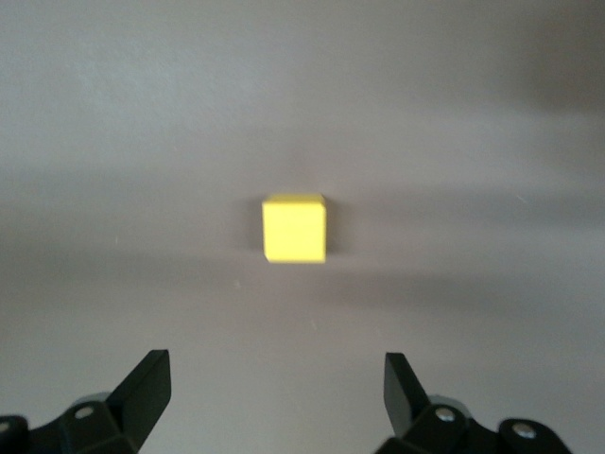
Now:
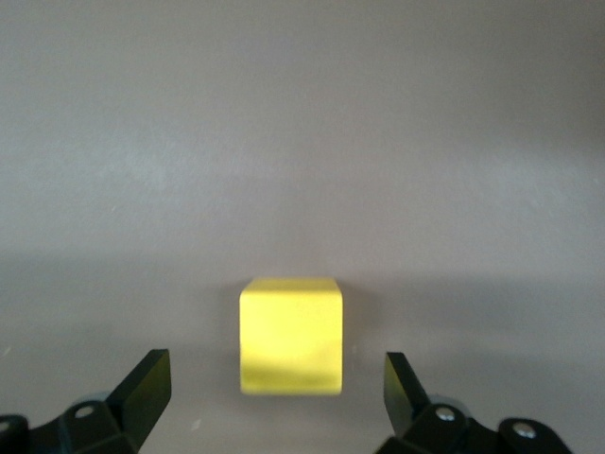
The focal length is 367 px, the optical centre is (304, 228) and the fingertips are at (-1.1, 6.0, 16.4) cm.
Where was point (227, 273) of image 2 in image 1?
[250, 191]
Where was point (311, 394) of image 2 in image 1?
[307, 263]
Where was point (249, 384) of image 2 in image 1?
[271, 257]
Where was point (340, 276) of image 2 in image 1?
[328, 192]
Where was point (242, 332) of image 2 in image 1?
[265, 228]
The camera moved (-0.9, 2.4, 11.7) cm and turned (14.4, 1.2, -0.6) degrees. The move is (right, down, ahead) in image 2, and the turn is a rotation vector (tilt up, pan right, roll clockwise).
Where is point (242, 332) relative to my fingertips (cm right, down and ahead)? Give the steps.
Same point in image 1: (265, 228)
Lens distortion: small
Corrected for the turn = (265, 228) rotated by (-14.4, -1.2, 0.6) degrees = (255, 322)
Parallax in x = 255 - 242 = 13 px
Pixels from centre = 255 - 304 = -49 px
Depth = (focal length * move right - pixels from centre * move ahead) / parallax = (367 * (-0.9) - (-49) * 11.7) / 13 = (-330.3 - (-573.3)) / 13 = 243 / 13 = 18.7 cm
Right of the camera = (x - centre x) * depth / focal length = (242 - 304) * 18.7 / 367 = -3.2 cm
Down from the camera = (y - centre y) * depth / focal length = (332 - 228) * 18.7 / 367 = 5.3 cm
From the fingertips = (right, down, depth) - fingertips = (-3.2, 5.3, 18.7) - (-1.1, 6.0, 16.4) = (-2.1, -0.7, 2.3) cm
Is that point where the fingertips would close? no
